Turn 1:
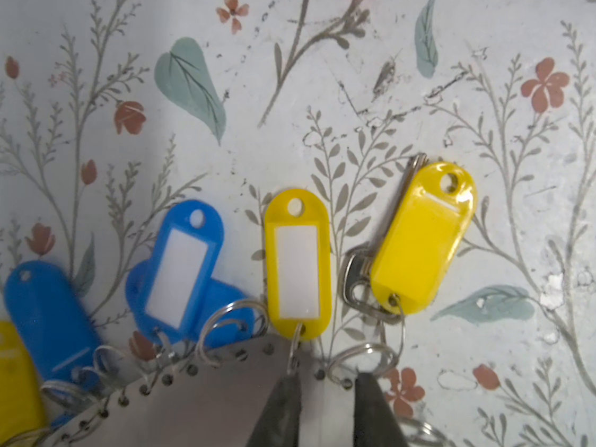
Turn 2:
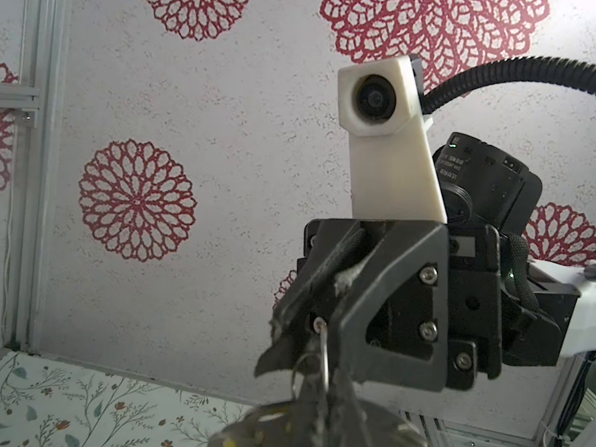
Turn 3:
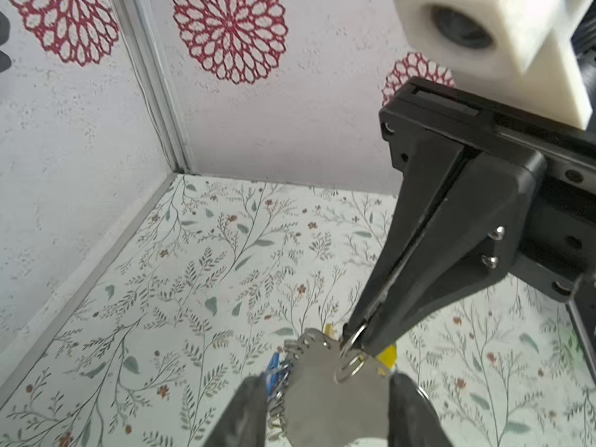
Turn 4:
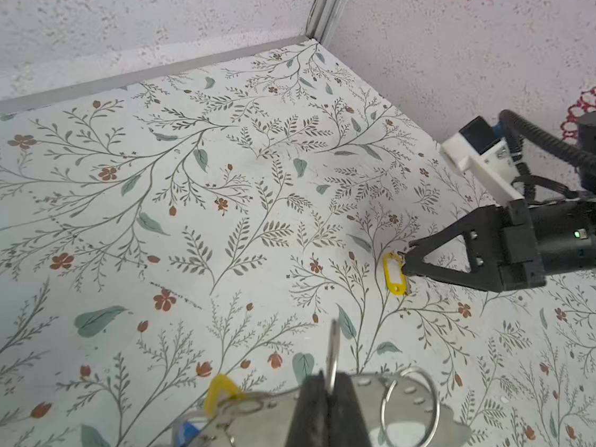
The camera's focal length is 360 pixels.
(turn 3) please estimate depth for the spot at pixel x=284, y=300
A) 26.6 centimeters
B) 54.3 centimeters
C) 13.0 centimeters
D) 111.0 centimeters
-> B
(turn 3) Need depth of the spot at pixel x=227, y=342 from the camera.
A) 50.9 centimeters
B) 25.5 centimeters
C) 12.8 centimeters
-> A
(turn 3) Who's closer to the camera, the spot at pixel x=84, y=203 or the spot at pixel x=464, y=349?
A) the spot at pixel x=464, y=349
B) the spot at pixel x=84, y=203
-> A
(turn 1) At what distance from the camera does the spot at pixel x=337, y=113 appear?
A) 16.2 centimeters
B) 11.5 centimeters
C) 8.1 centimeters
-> B
